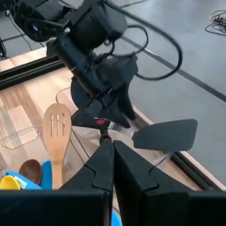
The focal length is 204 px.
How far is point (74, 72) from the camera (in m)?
0.356
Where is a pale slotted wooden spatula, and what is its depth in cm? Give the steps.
Location: (57, 133)
Opposite edges: (44, 145), (68, 145)
Size in the image = 68 − 44 = 24 px
Actual size ≈ 4.6 cm
Depth = focal length × actual size / size in the image = 204 × 4.6 / 24 = 39.1 cm
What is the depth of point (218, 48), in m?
2.439
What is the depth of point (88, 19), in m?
0.304
